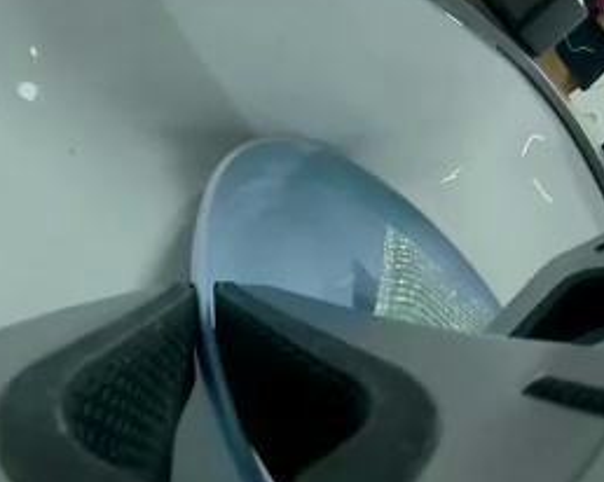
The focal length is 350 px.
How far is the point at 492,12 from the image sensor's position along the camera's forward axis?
261 millimetres

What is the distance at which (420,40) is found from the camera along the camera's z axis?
19.3 centimetres

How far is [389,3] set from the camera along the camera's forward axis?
163 millimetres

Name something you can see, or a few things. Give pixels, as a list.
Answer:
- plate (296, 204)

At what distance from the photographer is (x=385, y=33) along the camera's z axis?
0.18 metres

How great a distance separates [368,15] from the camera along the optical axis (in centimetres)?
16.2

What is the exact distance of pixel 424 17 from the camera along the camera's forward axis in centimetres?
18.2
